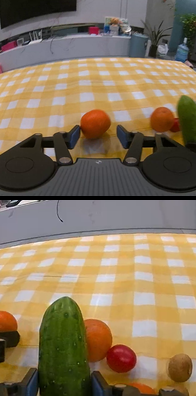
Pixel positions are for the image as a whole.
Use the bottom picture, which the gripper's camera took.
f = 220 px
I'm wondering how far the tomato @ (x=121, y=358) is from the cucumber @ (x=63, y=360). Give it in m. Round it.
Roughly 0.10 m in a straight line.

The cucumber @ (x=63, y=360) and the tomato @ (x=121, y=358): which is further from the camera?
The tomato is the farther one.

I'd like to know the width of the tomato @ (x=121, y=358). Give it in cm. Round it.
It measures about 3 cm.

